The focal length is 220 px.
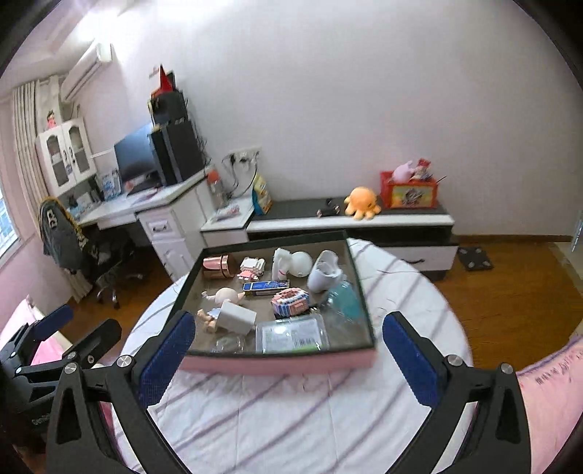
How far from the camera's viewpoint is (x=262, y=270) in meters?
0.410

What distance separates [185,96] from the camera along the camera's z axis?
3.776ft

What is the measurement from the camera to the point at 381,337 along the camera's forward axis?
0.880ft

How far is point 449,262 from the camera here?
1.090 m

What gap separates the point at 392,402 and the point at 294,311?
0.590 ft

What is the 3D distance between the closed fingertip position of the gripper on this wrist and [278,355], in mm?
124

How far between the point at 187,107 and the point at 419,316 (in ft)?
5.452

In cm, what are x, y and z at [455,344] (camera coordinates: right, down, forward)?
(23.0, 12.9, 22.3)

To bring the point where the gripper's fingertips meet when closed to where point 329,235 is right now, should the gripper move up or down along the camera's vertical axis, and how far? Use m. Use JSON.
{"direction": "up", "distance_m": 0.063}

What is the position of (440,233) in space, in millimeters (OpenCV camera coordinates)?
(863, -94, 1052)

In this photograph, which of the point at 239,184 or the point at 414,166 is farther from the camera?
the point at 239,184

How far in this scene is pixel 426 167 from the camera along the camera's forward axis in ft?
3.718

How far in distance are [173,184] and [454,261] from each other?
1918mm

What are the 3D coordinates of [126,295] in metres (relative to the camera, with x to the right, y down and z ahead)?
(-1.391, 0.398, 1.555)

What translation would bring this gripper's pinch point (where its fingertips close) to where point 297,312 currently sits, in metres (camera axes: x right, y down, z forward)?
(0.012, 0.050, 0.173)

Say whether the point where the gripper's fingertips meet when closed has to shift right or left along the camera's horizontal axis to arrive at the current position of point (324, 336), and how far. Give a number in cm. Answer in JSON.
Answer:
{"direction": "right", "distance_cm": 4.4}

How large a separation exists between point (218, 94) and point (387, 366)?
1.558m

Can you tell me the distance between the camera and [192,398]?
0.232 metres

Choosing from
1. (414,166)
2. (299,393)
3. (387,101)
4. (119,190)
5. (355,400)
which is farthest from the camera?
(119,190)

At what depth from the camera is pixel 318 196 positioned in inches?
56.97

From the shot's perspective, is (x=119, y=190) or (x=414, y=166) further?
(x=119, y=190)

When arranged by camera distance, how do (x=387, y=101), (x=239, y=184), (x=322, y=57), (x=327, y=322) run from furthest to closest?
1. (x=239, y=184)
2. (x=387, y=101)
3. (x=322, y=57)
4. (x=327, y=322)

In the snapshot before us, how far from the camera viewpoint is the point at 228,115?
1218 millimetres

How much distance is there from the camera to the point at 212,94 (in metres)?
1.138

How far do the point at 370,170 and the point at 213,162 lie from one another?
1055 mm

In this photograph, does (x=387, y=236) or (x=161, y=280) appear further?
(x=161, y=280)

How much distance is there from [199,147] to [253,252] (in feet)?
4.260
